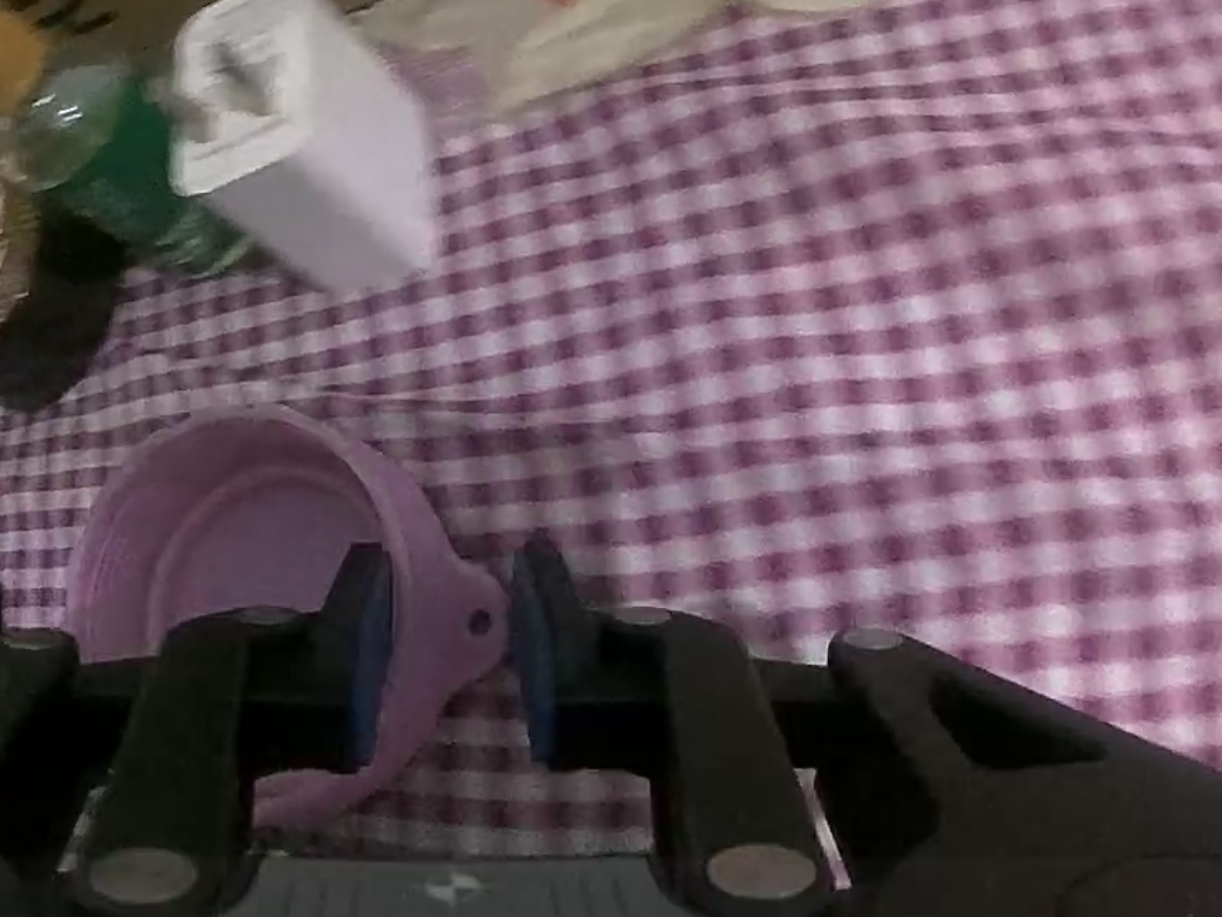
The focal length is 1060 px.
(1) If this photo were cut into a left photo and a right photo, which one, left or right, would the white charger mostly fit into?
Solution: left
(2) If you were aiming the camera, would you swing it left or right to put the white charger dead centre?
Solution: left
